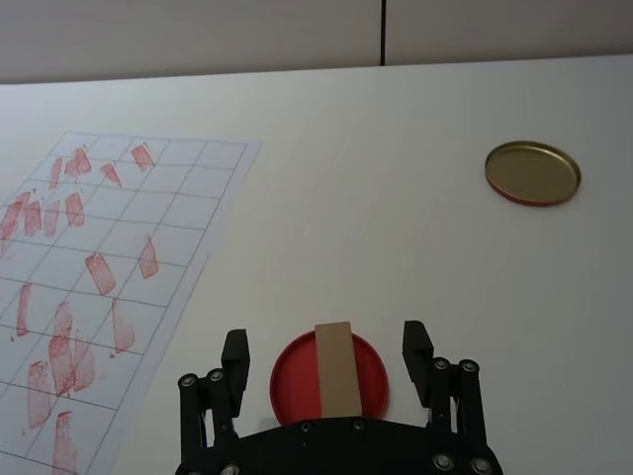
[request] Determine whether the paper at pixel x=178, y=189 or the spot at pixel x=336, y=372 is closer to the camera. Return JSON.
[reply] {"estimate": "spot at pixel x=336, y=372"}
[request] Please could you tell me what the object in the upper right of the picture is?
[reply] A round, gold-coloured lid
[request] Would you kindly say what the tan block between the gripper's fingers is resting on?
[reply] The tan block is resting on a round red disc or dish.
[request] Give me the depth of the spot at pixel x=374, y=77. I need it in millimeters. Return JSON.
[reply] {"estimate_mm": 377}
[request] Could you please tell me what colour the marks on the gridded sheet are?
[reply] Red
